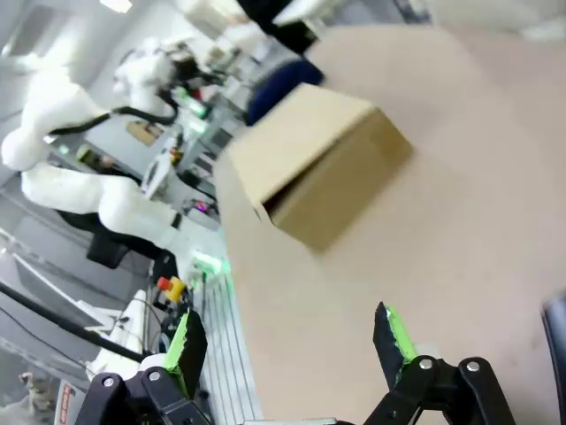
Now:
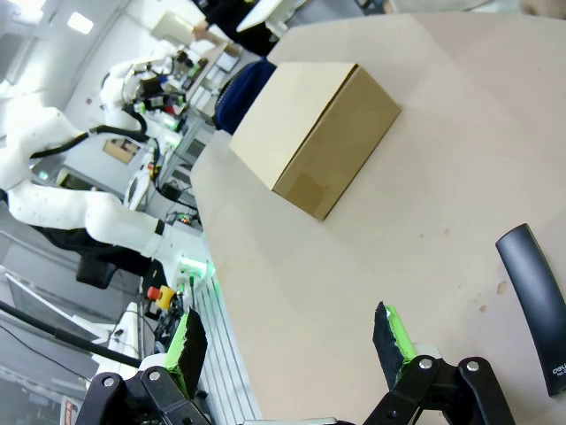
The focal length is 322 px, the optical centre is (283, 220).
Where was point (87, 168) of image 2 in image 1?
[108, 146]
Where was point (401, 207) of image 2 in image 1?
[440, 241]
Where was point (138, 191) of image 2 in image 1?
[157, 175]
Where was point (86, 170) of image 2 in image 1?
[107, 148]
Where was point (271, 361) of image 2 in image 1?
[282, 383]
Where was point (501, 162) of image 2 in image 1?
[552, 208]
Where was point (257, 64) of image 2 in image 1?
[292, 62]
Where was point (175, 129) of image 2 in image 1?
[201, 116]
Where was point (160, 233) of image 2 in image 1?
[176, 226]
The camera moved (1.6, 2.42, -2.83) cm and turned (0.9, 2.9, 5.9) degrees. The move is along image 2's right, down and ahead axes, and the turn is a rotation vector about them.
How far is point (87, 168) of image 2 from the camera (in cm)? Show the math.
Match in image 1: (108, 146)
Lens distortion: too large to triangulate
Estimated depth ~ 512.1 cm
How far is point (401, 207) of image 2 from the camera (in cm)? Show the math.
Match in image 1: (440, 241)
Lens distortion: too large to triangulate
Estimated depth ~ 32.7 cm
